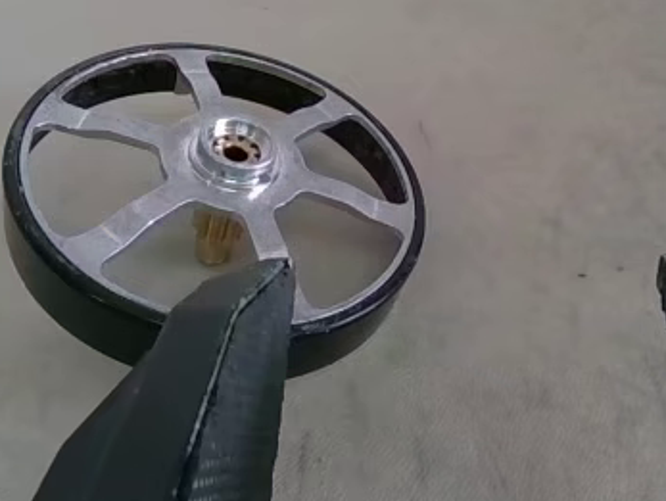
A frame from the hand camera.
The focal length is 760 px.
**The spot at pixel (285, 235) is how far from the spoked rotor at (215, 204)? No need to be exact.**
3 cm.

**Which is nearer in depth, the spot at pixel (519, 114) or the spoked rotor at (215, 204)?**
The spoked rotor at (215, 204).

**How far is the spot at pixel (179, 60) from me, looking through this camera? No need to be exact.**
16 cm.

**The spot at pixel (223, 413) is less than 4.7 cm from camera, true? (Y/N)**
N.

**distance from camera to the spot at pixel (549, 219)? No need to be exact.**
17 cm.

**Please report the distance between the lens and the spot at pixel (507, 381). No need to be exact.**
15 cm.

**Tell me how far it is between the spot at pixel (519, 114) and the spot at pixel (223, 413). No need to be exact.**
15 cm.

**The spot at pixel (428, 413) — depth? No need to be exact.**
14 cm.

